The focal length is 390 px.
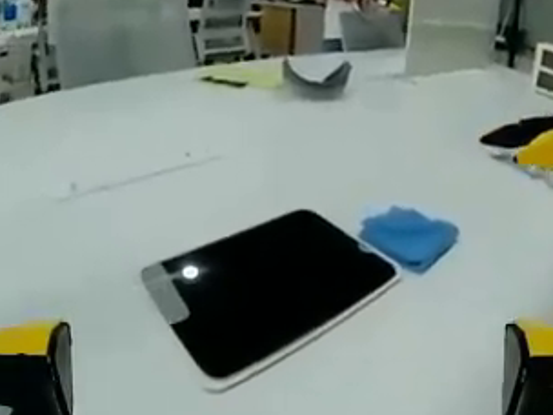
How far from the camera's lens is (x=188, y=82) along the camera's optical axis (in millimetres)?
1011

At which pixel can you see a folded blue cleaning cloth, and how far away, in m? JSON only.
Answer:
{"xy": [412, 237], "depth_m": 0.433}

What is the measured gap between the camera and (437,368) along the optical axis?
0.993ft

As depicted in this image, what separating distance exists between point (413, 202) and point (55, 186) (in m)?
0.54

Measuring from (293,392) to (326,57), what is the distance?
1.32 metres

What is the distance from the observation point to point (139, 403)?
26.7 cm

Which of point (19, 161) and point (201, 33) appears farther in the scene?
point (201, 33)

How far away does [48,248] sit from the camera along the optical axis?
1.345 feet

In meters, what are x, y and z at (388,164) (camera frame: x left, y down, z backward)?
(-0.190, -0.070, -0.634)

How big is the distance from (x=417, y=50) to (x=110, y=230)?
1.12 meters

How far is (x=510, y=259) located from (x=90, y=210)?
553 mm

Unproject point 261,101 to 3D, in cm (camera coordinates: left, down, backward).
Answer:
(3.7, -25.1, -89.4)

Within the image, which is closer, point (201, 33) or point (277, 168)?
point (277, 168)

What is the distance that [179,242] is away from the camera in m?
0.44

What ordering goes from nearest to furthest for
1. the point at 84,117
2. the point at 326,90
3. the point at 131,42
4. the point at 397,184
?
the point at 397,184 → the point at 84,117 → the point at 326,90 → the point at 131,42

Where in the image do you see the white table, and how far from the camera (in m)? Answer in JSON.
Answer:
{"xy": [93, 241], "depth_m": 0.430}

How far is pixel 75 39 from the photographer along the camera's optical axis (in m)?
0.96

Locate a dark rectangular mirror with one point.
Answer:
(266,288)

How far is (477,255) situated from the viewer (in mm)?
432

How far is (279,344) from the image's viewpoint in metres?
0.33
